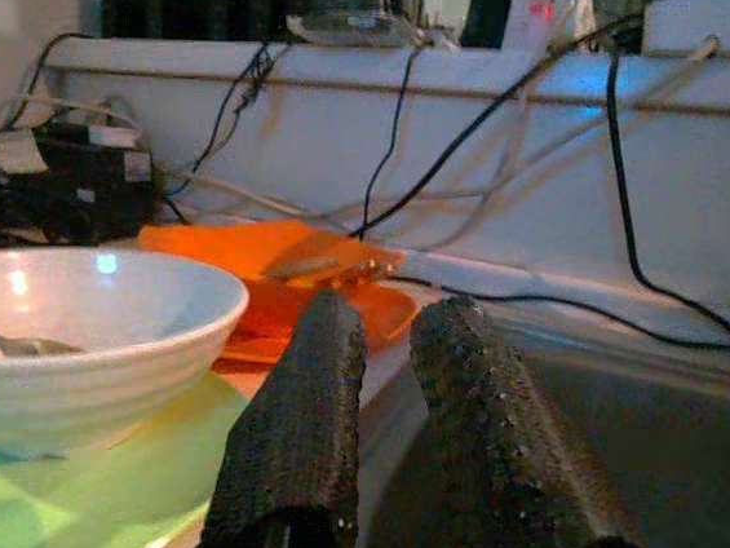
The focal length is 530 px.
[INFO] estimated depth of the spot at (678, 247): 45.4 cm
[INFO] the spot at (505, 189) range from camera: 50.1 cm
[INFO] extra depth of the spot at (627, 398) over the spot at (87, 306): 12.2 cm
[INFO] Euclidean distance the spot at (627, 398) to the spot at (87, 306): 38.5 cm
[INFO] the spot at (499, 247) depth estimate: 52.1 cm
